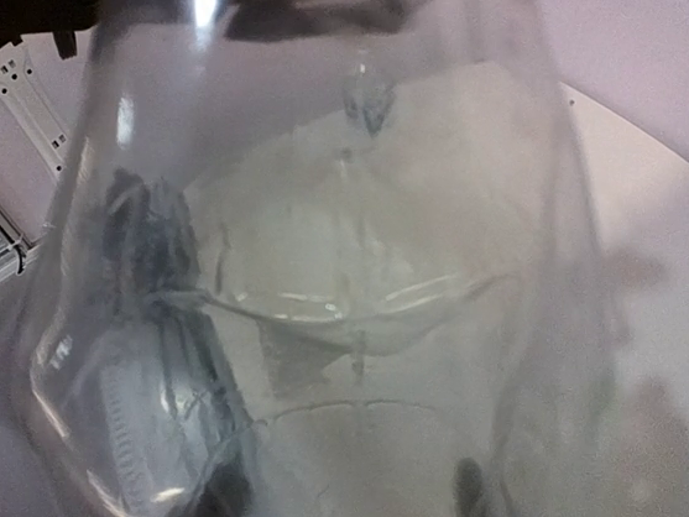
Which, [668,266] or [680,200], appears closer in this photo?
[668,266]

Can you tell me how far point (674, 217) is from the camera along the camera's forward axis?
428mm

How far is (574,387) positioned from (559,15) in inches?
24.90

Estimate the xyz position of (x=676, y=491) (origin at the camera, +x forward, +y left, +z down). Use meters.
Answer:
(0.245, -0.285, 0.200)

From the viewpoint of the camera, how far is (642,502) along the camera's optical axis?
0.250 metres

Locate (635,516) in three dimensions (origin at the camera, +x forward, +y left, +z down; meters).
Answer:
(0.245, -0.240, 0.212)

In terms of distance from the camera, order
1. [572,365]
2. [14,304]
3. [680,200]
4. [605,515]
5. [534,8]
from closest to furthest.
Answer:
[605,515], [572,365], [680,200], [14,304], [534,8]

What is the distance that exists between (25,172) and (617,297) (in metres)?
0.863

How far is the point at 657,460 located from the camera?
268mm

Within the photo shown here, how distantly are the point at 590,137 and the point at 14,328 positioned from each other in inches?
36.95

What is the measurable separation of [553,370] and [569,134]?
0.398m

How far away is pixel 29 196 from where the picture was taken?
585mm

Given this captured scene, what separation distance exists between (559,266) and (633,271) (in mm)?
90

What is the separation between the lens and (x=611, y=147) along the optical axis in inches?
20.90

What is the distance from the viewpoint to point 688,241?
0.401m

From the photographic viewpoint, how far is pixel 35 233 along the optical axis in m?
0.632

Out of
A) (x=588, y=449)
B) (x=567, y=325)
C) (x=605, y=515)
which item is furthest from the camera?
(x=567, y=325)

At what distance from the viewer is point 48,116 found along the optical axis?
0.367 metres

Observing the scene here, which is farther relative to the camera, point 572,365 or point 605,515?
point 572,365

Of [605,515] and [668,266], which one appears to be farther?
[668,266]

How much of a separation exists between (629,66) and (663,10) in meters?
0.122

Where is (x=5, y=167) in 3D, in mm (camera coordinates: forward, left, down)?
(533, 563, -153)

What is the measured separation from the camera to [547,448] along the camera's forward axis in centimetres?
31.5
